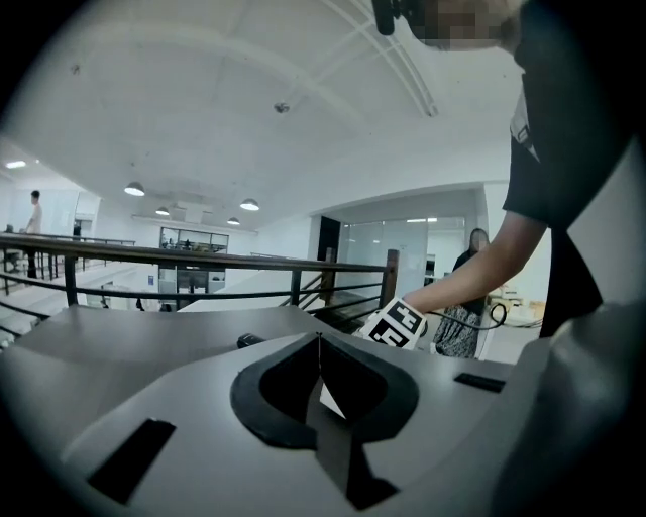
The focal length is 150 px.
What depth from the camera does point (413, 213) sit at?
3.135 meters

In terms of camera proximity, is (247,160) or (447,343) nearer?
(447,343)

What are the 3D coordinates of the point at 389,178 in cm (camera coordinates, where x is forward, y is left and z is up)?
(215.7, -110.5, 131.6)

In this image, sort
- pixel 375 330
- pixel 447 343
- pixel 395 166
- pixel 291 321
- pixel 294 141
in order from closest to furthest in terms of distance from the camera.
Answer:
pixel 375 330 → pixel 291 321 → pixel 447 343 → pixel 395 166 → pixel 294 141

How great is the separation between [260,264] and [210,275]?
8098 millimetres

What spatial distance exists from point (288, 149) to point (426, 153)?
9.695 ft

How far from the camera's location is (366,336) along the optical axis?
0.233 metres

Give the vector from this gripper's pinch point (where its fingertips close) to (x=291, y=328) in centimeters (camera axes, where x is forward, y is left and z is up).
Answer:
(48.9, 12.9, -23.4)

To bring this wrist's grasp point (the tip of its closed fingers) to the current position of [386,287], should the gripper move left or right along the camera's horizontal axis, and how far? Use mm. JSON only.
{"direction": "right", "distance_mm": 907}

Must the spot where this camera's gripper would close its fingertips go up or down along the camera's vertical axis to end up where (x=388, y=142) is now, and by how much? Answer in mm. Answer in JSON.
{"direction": "up", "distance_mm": 2064}

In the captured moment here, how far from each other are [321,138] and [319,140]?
0.078 m

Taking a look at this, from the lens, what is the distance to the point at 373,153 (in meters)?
2.328

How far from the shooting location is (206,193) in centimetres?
510.7

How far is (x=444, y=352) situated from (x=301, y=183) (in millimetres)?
4497

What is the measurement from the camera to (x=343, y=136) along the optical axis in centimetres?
265.0

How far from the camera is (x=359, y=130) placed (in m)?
2.396

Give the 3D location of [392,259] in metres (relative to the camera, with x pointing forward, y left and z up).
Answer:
(2.130, -1.062, 0.014)

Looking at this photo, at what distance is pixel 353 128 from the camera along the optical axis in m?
2.370

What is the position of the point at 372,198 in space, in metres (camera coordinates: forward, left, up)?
(2.427, -0.900, 1.055)

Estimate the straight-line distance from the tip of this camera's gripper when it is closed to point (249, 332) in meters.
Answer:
0.534

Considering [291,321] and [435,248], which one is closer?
[291,321]

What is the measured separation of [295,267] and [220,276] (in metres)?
8.104

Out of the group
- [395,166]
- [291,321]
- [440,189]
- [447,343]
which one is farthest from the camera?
[395,166]

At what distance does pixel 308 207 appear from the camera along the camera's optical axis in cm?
367.0

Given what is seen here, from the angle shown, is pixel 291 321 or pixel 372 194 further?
pixel 372 194

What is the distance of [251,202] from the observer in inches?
147.07

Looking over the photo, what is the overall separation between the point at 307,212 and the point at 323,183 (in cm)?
81.4
